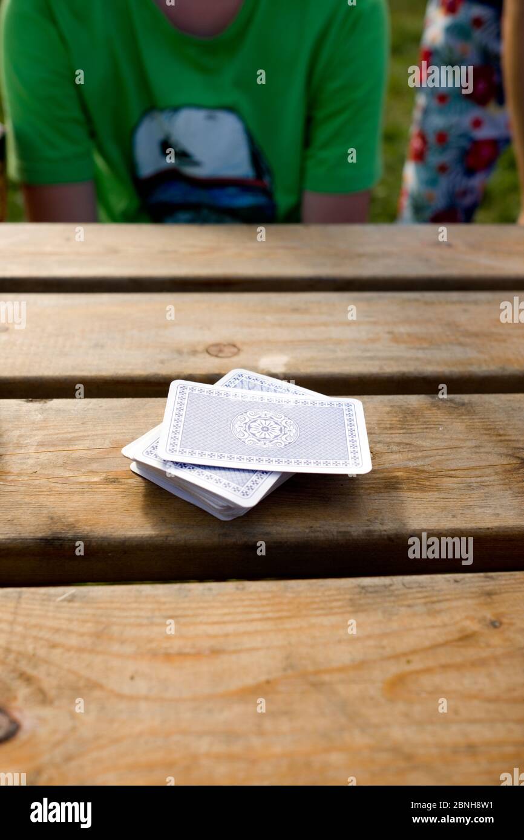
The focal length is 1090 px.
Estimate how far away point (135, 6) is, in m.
0.640
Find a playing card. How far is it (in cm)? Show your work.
Pixel: (262, 430)
Endpoints: (163, 422), (366, 440)
Span in the image = sqrt((366 - 163)**2 + (440 - 422)**2) = 204 px
True span ~ 8.7 cm
Depth = focal length * true span / span in the image = 1090 * 8.7 / 204 = 46.5 cm
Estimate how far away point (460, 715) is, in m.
0.398
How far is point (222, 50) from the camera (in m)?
0.657
